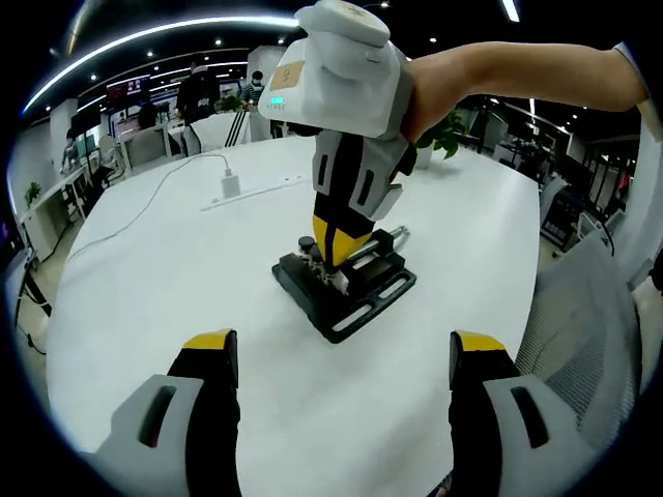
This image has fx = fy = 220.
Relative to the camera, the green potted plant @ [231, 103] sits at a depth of two hundred sixty-three centimetres.
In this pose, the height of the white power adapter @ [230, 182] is six centimetres.
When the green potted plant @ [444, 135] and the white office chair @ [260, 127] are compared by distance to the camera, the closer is the green potted plant.
